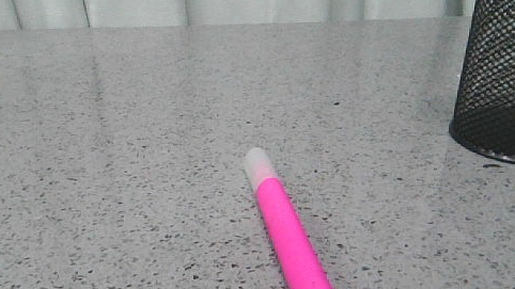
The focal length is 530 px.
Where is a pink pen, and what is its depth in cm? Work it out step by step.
Position in the image: (292, 244)
Edges: (274, 251), (308, 238)
Size in pixels = √((308 - 274)² + (251 - 238)²) = 36 px
True size ≈ 1.5 cm
Depth = focal length · true size / size in pixels = 530 · 1.5 / 36 = 22.1 cm
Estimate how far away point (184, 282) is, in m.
0.218
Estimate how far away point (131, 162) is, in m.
0.308
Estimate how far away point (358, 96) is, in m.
0.390
